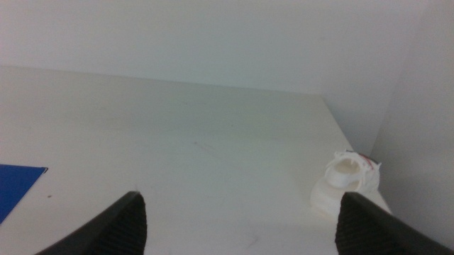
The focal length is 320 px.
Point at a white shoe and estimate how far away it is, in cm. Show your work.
Position in the image: (346, 185)
Opposite edges: (330, 216), (366, 156)
Span in the image = √((366 - 330)² + (216 - 156)²) = 70 px
Real span ≈ 7.9 cm
Depth = focal length × real span / span in the image = 320 × 7.9 / 70 = 36.1 cm
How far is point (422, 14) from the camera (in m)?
0.611
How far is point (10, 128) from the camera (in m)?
0.445
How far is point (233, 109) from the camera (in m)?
0.576
